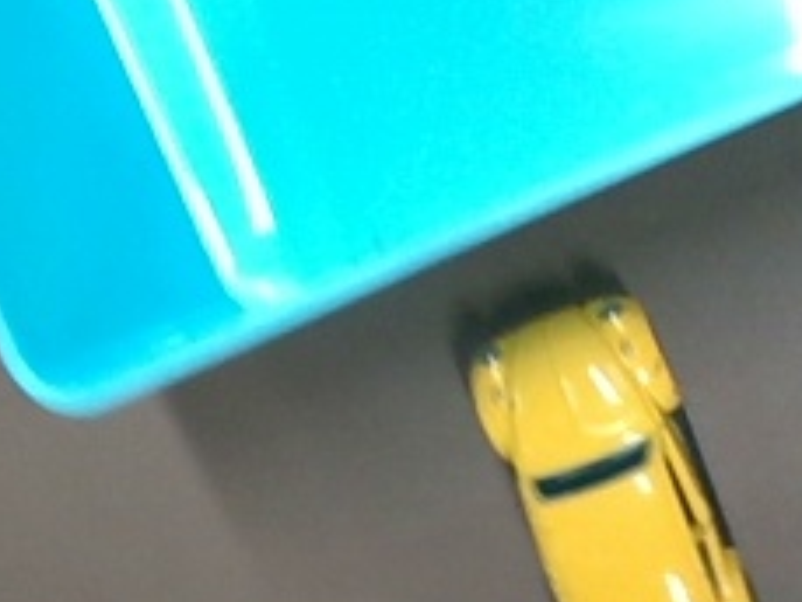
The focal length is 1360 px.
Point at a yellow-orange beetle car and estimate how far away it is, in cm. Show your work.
Location: (569, 383)
Edge pixels: (535, 540), (706, 476)
Size in the image = √((706 - 535)² + (540 - 476)²) = 183 px
Physical size ≈ 4.4 cm
Depth = focal length · physical size / size in the image = 1360 · 4.4 / 183 = 32.7 cm
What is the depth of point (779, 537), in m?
0.352
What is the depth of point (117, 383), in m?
0.268
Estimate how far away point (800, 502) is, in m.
0.349
